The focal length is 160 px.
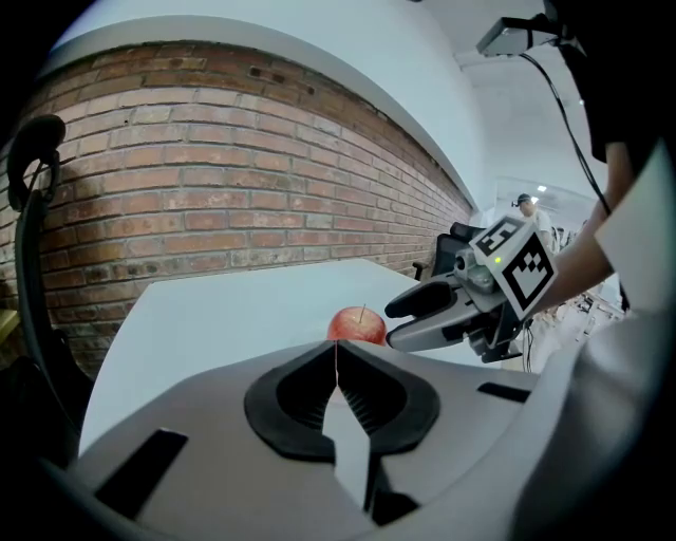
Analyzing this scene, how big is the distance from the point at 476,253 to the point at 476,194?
2.551 m

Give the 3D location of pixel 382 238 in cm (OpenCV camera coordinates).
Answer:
(24.6, -16.1, 83.1)

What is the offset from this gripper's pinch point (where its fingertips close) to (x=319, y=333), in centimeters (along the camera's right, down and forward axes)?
(-3.9, 6.1, 15.7)

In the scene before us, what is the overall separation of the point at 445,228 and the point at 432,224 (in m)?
0.411

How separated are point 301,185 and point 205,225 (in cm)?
31.6

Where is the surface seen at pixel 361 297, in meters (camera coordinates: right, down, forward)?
(0.064, 0.077, 0.407)

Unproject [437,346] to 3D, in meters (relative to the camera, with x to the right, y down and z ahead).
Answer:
(0.094, 0.073, 0.125)

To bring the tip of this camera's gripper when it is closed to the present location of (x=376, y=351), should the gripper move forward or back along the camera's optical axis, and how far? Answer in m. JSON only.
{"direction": "back", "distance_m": 0.022}

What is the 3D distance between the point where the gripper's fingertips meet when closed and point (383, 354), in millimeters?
32

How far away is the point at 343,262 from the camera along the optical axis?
67.4 centimetres

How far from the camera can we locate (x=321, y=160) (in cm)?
49.3

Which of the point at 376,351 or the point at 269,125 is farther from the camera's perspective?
the point at 269,125

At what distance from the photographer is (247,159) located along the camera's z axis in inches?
14.17

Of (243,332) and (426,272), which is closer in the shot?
(243,332)

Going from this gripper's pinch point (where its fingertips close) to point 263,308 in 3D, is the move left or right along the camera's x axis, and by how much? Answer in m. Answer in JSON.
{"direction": "left", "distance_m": 0.161}

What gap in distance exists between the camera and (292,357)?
8.3cm

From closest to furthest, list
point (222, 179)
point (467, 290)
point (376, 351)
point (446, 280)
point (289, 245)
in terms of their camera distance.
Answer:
point (376, 351) < point (467, 290) < point (446, 280) < point (222, 179) < point (289, 245)

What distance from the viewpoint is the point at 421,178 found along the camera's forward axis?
0.911m

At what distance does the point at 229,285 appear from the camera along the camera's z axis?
367mm

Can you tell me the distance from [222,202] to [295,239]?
254mm

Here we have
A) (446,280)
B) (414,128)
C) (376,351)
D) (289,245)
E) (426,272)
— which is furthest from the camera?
(426,272)

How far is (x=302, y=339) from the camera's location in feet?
0.809

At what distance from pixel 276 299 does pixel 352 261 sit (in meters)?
0.419

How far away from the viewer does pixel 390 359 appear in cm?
7.9

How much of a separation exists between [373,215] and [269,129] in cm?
54.7

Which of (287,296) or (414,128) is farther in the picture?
(414,128)

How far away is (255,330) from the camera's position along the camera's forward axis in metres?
0.246
